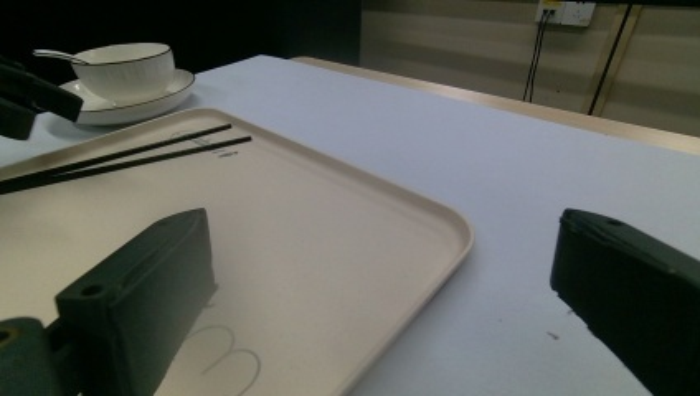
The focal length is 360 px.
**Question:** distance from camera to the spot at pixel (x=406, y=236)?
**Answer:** About 24.8 cm from the camera.

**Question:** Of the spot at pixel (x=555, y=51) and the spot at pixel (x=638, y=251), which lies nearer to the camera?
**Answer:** The closer one is the spot at pixel (x=638, y=251).

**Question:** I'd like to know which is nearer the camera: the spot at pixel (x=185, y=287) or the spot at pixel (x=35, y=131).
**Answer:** The spot at pixel (x=185, y=287), I think.

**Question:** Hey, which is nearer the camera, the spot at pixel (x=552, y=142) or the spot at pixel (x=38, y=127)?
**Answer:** That's the spot at pixel (x=552, y=142).

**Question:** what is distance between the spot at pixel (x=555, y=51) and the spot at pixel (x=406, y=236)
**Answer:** I get 156.6 cm.

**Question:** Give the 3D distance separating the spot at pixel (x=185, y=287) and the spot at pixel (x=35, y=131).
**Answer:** Just about 49.8 cm.

